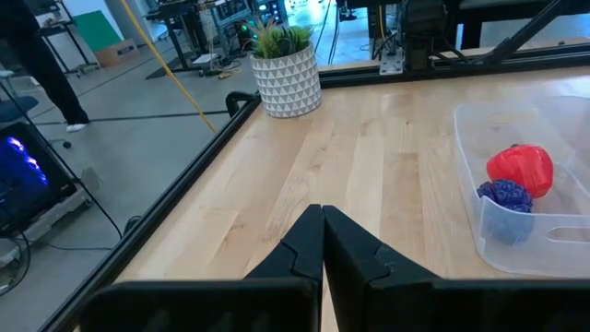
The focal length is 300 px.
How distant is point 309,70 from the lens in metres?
0.589

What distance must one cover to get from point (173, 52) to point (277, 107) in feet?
16.911

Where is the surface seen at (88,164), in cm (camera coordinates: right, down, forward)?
(-183.0, -3.6, 259.7)

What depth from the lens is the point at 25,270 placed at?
5.349 feet

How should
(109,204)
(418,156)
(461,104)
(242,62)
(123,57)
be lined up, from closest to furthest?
(418,156), (461,104), (109,204), (242,62), (123,57)

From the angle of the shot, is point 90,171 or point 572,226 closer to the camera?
point 572,226

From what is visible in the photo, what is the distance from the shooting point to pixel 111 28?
538.2cm

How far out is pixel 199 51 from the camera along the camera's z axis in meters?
4.572

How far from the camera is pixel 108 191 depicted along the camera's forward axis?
7.134 feet

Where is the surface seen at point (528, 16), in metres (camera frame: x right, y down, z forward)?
(0.628, -0.414, 0.802)

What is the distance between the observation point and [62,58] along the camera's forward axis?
4.906 meters

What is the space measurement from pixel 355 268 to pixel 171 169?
240.6 cm

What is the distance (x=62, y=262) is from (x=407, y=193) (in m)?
1.979

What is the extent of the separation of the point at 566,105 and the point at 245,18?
5.048m

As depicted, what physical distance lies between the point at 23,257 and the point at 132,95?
2.880 meters

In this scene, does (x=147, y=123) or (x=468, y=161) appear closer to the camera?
(x=468, y=161)

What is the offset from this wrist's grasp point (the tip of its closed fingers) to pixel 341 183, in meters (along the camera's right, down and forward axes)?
(0.052, 0.001, 0.311)

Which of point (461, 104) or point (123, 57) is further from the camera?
point (123, 57)

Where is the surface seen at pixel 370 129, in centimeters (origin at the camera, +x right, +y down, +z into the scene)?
(12.7, -6.8, 52.2)

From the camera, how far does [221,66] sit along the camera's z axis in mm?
4256

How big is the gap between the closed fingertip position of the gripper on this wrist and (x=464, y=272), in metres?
0.240

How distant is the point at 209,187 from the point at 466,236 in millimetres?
359

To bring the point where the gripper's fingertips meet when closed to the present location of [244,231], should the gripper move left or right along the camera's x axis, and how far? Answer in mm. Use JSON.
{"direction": "left", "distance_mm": 77}

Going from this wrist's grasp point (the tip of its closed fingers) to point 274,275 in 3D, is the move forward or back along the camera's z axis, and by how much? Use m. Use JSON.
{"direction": "back", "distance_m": 0.050}

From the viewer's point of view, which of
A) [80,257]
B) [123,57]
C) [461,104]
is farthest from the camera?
[123,57]

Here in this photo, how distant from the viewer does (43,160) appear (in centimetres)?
185.0

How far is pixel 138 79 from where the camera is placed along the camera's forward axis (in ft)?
15.409
